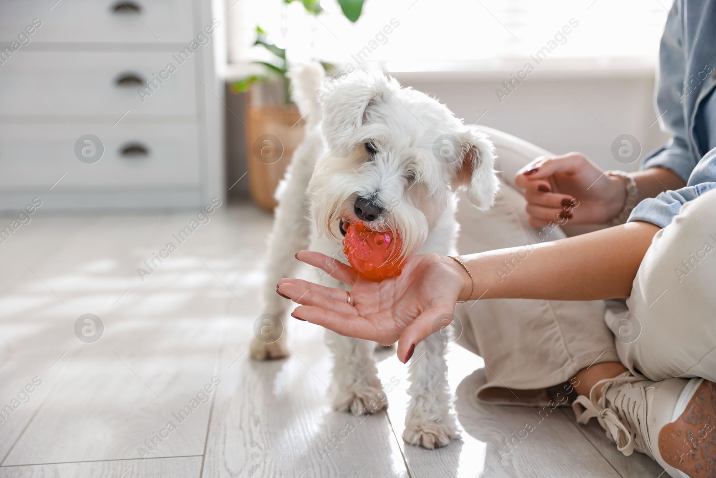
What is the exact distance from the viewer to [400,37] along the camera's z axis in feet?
11.2

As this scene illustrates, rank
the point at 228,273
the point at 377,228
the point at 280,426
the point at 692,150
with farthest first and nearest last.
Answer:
1. the point at 228,273
2. the point at 692,150
3. the point at 280,426
4. the point at 377,228

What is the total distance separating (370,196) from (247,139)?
2.63 metres

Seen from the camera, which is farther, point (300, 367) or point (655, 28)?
point (655, 28)

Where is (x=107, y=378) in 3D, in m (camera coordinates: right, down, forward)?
(-0.58, 0.32, 1.29)

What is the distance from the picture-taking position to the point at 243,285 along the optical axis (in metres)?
2.00

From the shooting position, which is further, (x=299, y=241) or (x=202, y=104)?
(x=202, y=104)

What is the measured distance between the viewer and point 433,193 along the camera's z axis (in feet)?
3.38

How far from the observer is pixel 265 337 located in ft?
4.76

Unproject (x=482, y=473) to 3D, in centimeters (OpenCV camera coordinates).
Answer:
(22, 41, 97)

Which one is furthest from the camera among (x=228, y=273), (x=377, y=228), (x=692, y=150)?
(x=228, y=273)

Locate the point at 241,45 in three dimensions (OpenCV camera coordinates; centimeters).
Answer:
(-72, -120, 345)

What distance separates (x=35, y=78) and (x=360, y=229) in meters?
2.74

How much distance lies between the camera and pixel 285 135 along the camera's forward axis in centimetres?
293

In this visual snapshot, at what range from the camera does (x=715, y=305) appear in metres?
0.83

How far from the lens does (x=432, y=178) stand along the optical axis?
99cm

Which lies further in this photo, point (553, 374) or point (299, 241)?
point (299, 241)

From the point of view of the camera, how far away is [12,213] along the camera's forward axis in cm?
304

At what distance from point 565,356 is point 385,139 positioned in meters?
0.59

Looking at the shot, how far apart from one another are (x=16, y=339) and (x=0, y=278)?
25.4 inches

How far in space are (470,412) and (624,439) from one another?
0.30 m

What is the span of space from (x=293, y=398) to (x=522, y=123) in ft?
9.28

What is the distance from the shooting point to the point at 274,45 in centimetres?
305
